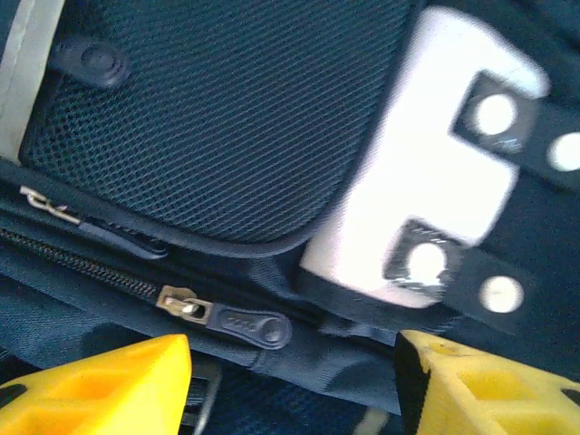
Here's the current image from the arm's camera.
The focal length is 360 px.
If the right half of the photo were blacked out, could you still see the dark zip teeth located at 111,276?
yes

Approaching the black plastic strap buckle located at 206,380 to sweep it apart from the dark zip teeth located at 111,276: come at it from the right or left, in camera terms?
left

